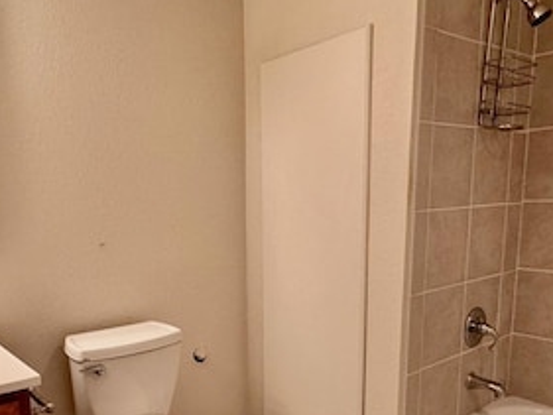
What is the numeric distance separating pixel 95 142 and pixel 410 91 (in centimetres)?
111

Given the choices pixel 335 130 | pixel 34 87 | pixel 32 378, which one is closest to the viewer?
pixel 32 378

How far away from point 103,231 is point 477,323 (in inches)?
60.9

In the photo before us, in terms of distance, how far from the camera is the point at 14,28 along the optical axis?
1753 mm

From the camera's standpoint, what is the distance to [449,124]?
203cm

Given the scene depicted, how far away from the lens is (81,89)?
191 centimetres

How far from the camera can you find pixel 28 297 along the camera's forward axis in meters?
1.73

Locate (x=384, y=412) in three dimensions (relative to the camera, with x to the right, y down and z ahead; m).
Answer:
(0.39, 0.78, 1.94)

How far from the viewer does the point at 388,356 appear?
76.2 inches

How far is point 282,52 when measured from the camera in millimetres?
2313

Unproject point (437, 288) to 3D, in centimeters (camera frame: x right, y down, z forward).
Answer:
(58, 32, 204)

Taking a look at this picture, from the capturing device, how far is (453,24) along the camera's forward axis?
2020mm

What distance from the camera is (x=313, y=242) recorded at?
7.19ft

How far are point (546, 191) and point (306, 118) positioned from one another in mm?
1042

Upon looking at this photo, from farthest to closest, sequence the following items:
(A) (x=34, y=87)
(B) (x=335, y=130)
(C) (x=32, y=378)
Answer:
(B) (x=335, y=130), (A) (x=34, y=87), (C) (x=32, y=378)

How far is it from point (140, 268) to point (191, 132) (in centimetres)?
62

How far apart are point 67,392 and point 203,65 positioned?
146 cm

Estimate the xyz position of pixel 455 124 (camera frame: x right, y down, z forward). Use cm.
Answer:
(60, -27, 206)

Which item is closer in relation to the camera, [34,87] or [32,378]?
[32,378]

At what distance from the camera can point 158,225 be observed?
6.98ft

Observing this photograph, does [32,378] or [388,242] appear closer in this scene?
[32,378]

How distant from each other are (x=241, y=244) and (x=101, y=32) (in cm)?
107

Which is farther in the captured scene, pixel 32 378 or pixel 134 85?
pixel 134 85
